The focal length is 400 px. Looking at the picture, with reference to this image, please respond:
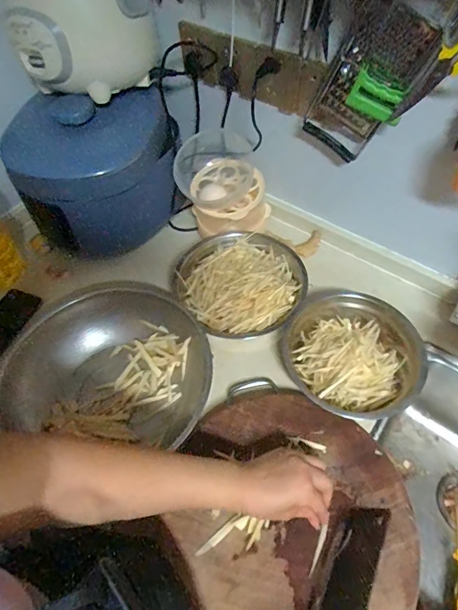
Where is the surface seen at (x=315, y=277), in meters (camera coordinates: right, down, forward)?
(0.173, -0.055, 0.788)

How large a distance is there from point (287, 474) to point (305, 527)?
0.098m

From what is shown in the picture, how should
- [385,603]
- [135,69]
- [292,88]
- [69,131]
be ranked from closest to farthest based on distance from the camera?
[385,603] → [292,88] → [69,131] → [135,69]

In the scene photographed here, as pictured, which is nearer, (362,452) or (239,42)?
(362,452)

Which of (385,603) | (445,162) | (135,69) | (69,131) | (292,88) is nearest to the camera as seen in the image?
(385,603)

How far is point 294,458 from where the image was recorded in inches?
19.07

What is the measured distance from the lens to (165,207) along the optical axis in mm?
795

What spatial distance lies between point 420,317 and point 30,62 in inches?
31.29

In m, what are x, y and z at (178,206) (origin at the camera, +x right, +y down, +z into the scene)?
(-0.101, -0.199, 0.796)

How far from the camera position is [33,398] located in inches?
26.28

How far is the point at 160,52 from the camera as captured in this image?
0.732m

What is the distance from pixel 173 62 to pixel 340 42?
0.318 metres

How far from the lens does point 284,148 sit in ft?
2.395

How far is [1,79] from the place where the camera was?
27.03 inches

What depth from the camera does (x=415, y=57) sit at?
47.6 cm

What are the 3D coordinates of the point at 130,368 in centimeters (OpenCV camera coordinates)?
(-16.7, 10.6, 69.0)

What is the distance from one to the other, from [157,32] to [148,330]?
1.746 ft

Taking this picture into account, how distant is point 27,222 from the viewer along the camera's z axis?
807 millimetres

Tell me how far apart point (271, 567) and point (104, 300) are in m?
0.461

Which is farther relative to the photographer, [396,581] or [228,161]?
[228,161]

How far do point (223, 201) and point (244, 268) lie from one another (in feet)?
0.411

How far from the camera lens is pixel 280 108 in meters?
0.657

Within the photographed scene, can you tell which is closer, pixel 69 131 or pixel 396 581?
pixel 396 581
